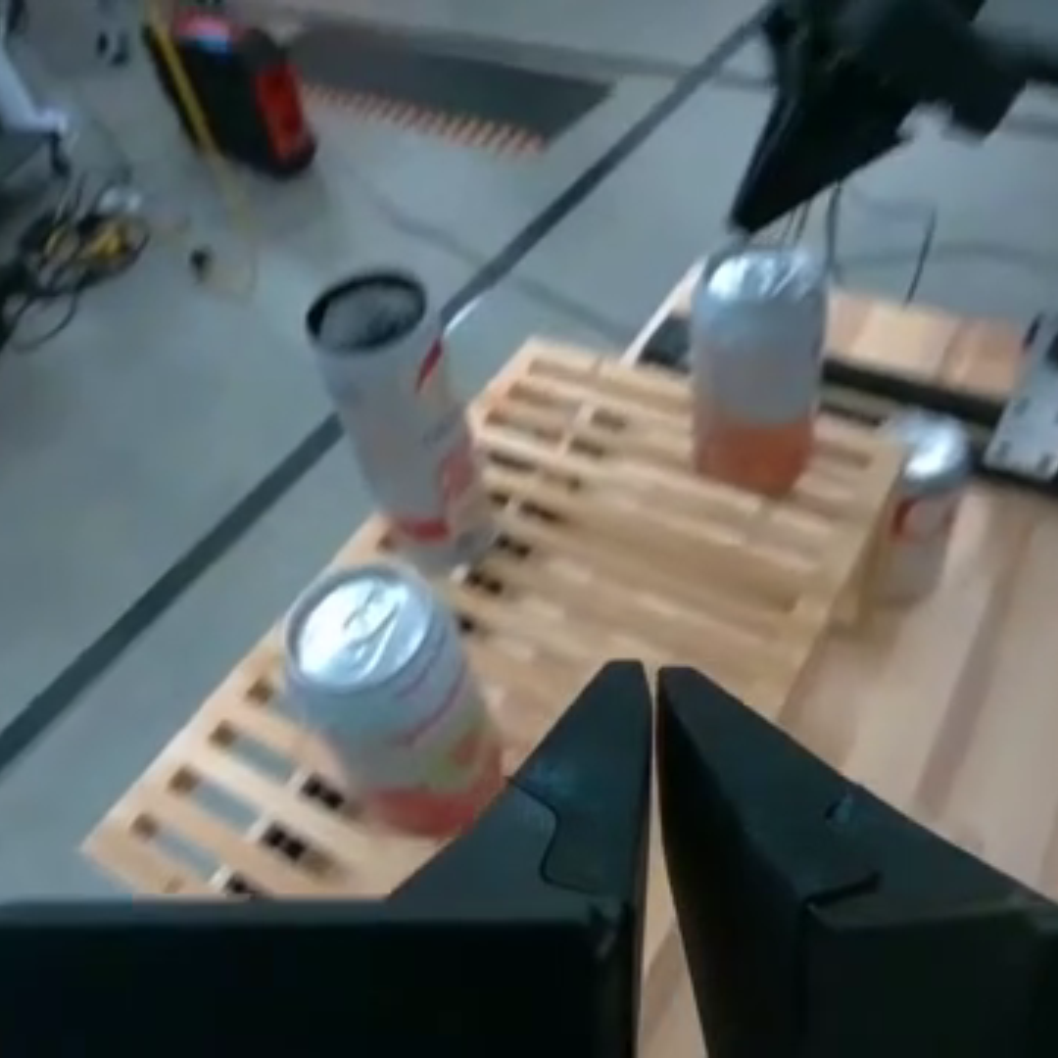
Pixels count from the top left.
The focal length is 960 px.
Judging by the image, how wide do you think the canned beverage @ 374,333 is? No need to be exact.
0.05 metres
How far is the canned beverage @ 374,333 from me, looking through this camera? No need to be exact.
0.40 metres
